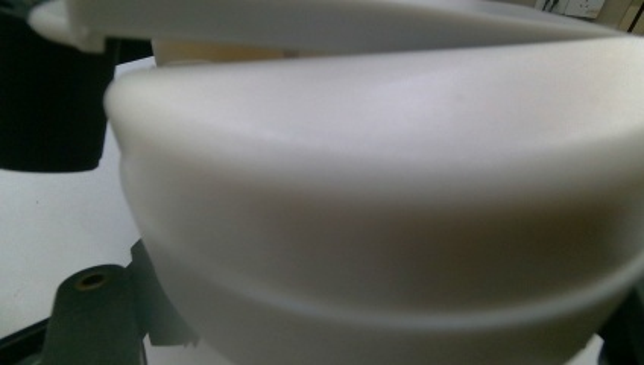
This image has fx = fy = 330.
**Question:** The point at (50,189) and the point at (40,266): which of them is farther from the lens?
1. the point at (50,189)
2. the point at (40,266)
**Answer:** 1

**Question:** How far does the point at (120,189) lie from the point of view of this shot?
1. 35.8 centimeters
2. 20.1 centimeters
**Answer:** 2

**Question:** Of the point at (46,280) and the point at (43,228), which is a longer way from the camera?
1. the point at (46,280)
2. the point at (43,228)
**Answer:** 2

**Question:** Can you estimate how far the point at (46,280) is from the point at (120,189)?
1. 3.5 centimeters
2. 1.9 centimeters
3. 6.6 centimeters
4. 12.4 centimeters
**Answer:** 3

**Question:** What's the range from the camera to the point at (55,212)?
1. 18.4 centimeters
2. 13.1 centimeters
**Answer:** 1

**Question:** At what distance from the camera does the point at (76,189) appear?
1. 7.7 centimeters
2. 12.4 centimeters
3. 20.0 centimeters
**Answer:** 3

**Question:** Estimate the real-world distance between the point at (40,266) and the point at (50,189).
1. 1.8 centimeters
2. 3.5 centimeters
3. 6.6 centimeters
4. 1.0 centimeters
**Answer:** 3

